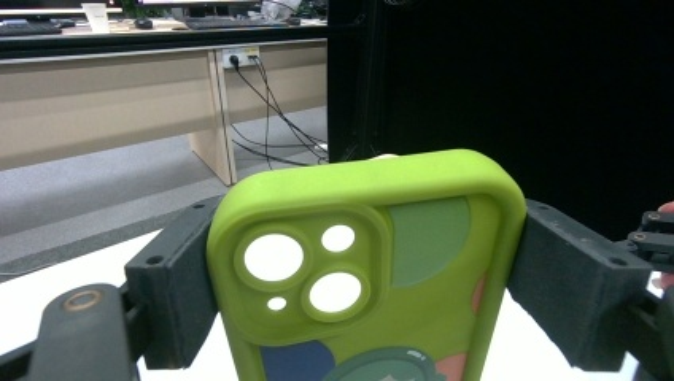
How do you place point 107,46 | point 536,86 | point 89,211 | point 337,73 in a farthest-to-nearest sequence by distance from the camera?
point 89,211 → point 337,73 → point 536,86 → point 107,46

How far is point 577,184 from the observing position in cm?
95.3

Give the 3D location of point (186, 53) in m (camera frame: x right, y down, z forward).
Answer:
(-0.613, -0.567, 1.408)

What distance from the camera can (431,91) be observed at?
4.079 feet

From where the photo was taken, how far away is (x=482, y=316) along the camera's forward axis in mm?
96

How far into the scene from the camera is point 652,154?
0.806 metres

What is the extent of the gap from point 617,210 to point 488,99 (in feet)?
1.530

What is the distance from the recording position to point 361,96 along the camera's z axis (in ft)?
4.645

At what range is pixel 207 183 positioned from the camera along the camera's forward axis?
1843 millimetres

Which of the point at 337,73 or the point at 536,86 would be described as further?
the point at 337,73

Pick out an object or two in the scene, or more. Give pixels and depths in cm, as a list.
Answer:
- green phone case (366, 270): 8.4 cm

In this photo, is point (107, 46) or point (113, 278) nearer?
point (113, 278)

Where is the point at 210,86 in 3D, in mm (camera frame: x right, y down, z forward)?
(-559, -466, 1531)

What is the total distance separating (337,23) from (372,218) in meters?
1.322

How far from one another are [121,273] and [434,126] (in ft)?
3.741

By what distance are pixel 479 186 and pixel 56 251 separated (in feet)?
5.721

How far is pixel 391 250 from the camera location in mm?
82

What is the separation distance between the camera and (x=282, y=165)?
6.485ft
